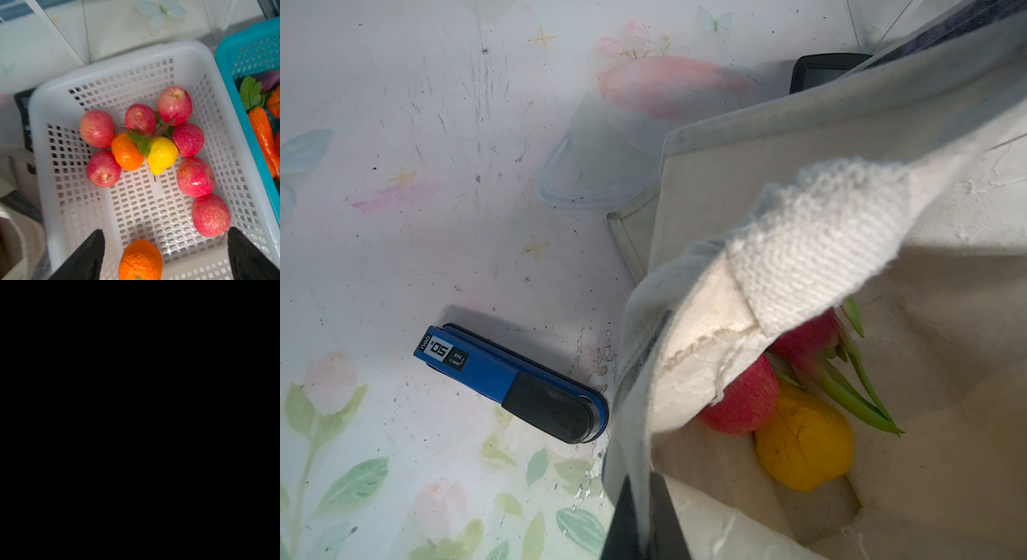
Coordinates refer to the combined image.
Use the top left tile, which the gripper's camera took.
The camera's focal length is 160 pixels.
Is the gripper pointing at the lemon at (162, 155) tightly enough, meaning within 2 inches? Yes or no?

Yes

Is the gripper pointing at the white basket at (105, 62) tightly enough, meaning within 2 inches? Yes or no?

No

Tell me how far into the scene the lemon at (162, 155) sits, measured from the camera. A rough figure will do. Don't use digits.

Ten inches

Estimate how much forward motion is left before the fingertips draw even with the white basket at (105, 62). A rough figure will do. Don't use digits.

Eight inches

